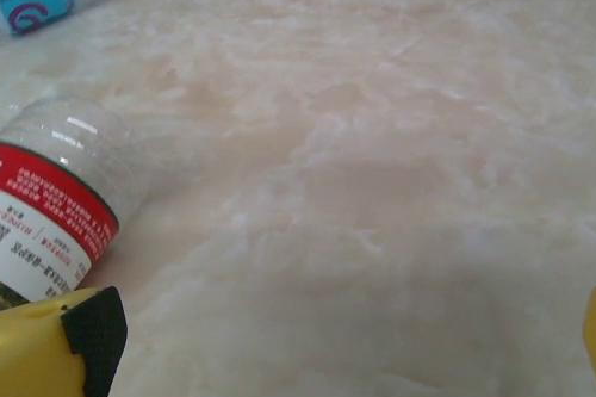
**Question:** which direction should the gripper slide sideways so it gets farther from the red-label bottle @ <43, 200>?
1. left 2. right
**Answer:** 2

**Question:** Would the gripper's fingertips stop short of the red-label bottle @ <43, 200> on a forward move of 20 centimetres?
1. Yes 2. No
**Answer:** 2

